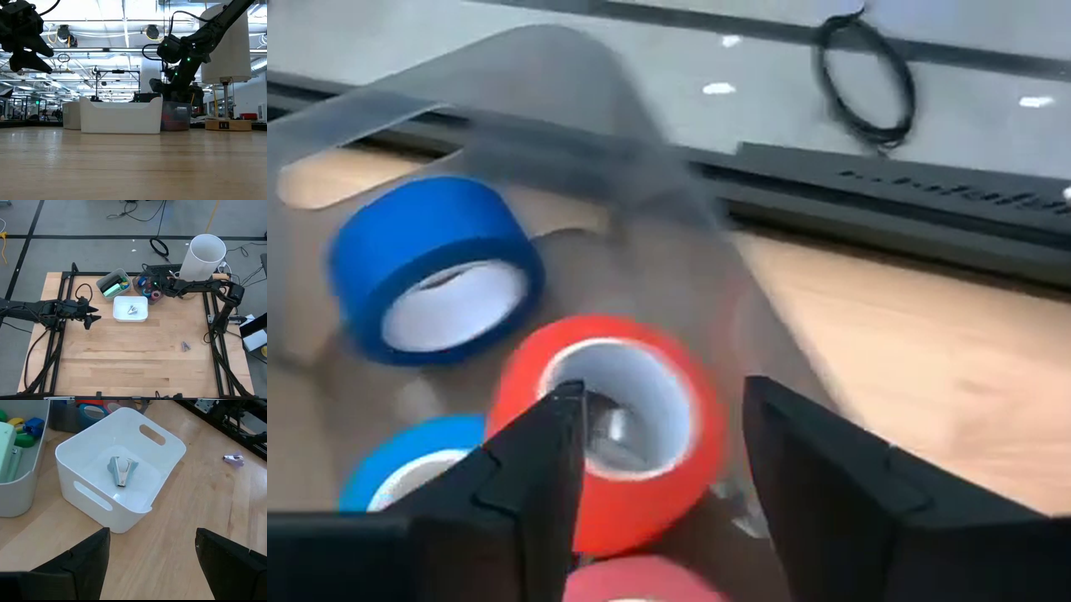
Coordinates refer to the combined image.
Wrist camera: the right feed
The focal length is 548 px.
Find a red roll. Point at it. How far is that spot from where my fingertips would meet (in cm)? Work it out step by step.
Where the fingertips would meet: at (661, 400), depth ~ 10.9 cm
Red roll: at (634, 422), depth ~ 15.3 cm
Ahead = object depth - fingertip depth = 15.3 - 10.9 = 4.4 cm
Right of the fingertips ~ -0.3 cm
Down from the fingertips ~ 1.4 cm
Straight-line distance = sqrt(ahead**2 + right**2 + down**2) = sqrt(4.4**2 + (-0.3)**2 + 1.4**2) = 4.6 cm
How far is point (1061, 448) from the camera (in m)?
0.16
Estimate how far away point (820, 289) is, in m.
0.19
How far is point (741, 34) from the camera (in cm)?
140.2
